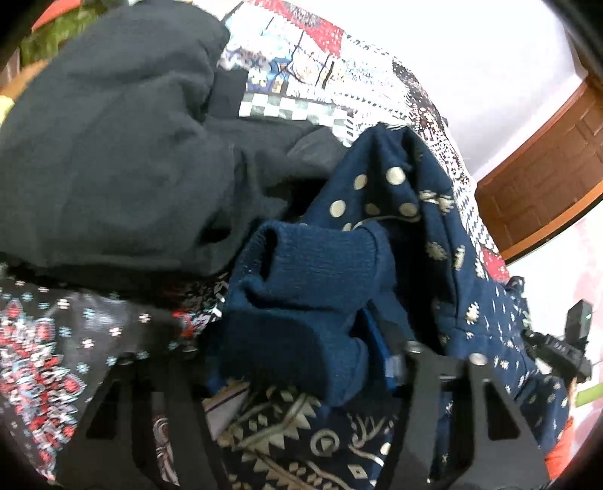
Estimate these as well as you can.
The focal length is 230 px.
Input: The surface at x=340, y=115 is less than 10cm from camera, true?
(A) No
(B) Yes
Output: A
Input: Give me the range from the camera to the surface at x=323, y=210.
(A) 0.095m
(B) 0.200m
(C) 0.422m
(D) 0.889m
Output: A
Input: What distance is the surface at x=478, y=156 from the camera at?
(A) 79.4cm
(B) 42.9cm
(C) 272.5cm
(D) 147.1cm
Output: D
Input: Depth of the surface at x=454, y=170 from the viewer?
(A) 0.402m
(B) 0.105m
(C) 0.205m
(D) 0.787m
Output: A
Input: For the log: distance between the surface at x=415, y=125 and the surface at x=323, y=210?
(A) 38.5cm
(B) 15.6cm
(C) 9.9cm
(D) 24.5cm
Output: A
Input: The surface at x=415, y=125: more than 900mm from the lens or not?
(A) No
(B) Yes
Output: A
